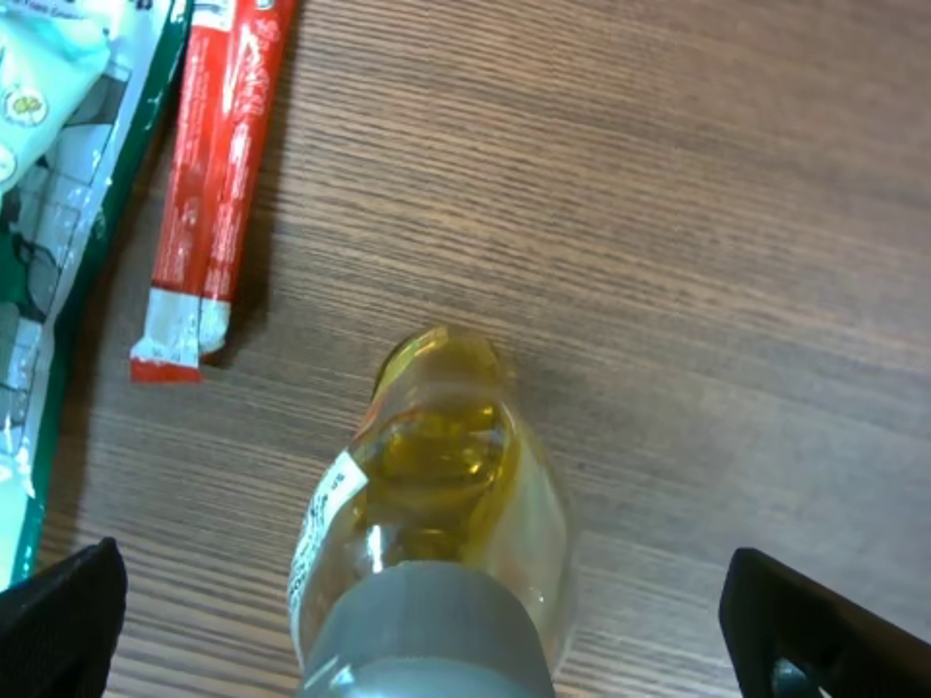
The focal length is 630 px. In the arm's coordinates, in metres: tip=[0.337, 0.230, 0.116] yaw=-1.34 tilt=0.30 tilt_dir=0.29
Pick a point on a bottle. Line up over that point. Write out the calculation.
Bottle: at (431, 600)
Spot straight below the gripper: (421, 578)
Offset right in the picture ~ 0.002 m
Offset up in the picture ~ 0.004 m
Picture right, in the arm's axes = (cos(yaw), sin(yaw)) = (cos(-1.34), sin(-1.34)) = (0.229, -0.973)
Picture up, in the arm's axes = (-sin(yaw), cos(yaw)) = (0.973, 0.229)
Move = offset right * picture right + offset up * picture up = 0.002 * (0.229, -0.973) + 0.004 * (0.973, 0.229) = (0.004, -0.001) m
Target = tip + move = (0.337, 0.230) + (0.004, -0.001) = (0.341, 0.229) m
Length of the move = sqrt(0.004**2 + (-0.001)**2) = 0.004 m
Lined up already (within 0.02 m)? 0.004 < 0.02, so yes
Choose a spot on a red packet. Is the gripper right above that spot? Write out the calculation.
Red packet: at (241, 28)
Spot straight below the gripper: (421, 578)
Offset right in the picture ~ -0.059 m
Offset up in the picture ~ 0.120 m
Picture right, in the arm's axes = (cos(yaw), sin(yaw)) = (cos(-1.34), sin(-1.34)) = (0.229, -0.973)
Picture up, in the arm's axes = (-sin(yaw), cos(yaw)) = (0.973, 0.229)
Move = offset right * picture right + offset up * picture up = -0.059 * (0.229, -0.973) + 0.120 * (0.973, 0.229) = (0.103, 0.085) m
Target = tip + move = (0.337, 0.230) + (0.103, 0.085) = (0.440, 0.315) m
Length of the move = sqrt(0.103**2 + 0.085**2) = 0.134 m
Lined up (within 0.02 m)? 0.134 >= 0.02, so no
